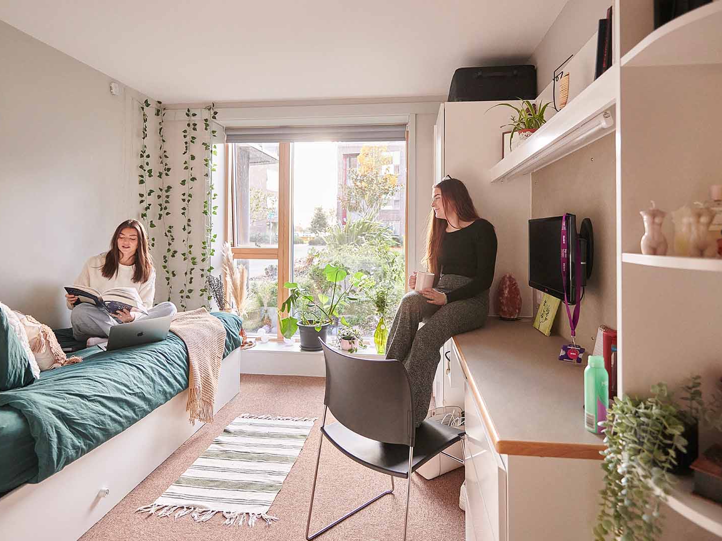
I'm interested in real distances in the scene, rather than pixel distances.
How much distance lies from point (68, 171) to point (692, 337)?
3.64 m

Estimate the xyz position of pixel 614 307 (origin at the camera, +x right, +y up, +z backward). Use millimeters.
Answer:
(953, -138, -1573)

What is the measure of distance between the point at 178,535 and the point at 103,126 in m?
3.03

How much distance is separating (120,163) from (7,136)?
0.98 m

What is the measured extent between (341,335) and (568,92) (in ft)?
8.84

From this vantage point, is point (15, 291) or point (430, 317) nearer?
point (430, 317)

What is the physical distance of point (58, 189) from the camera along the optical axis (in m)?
2.96

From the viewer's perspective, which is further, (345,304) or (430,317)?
(345,304)

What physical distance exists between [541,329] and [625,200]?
1426 mm

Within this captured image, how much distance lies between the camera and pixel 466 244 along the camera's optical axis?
2.32 metres

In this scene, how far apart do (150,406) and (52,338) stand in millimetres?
607

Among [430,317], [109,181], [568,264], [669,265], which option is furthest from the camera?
[109,181]

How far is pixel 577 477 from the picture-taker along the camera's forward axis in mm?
975

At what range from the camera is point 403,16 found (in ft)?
7.99

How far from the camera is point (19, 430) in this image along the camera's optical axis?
4.74 feet

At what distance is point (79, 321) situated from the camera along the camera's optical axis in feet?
8.54

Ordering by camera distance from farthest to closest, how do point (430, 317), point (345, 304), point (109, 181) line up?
point (345, 304) > point (109, 181) > point (430, 317)

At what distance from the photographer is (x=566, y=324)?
2.08 m

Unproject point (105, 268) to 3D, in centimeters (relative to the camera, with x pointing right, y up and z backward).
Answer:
(-181, 2, -297)

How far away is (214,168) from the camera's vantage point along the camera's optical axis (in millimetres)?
4041

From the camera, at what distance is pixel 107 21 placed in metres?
2.53

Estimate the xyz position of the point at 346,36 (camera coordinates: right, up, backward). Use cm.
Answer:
(-9, 149, -267)

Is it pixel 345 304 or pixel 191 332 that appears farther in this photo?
pixel 345 304
